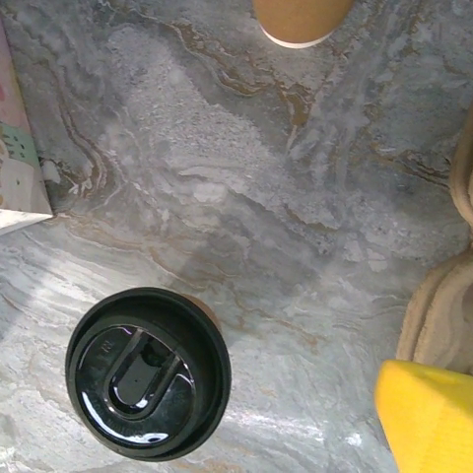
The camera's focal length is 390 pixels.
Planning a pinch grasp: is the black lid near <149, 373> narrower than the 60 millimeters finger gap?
No.
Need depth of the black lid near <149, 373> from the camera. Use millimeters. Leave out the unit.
183
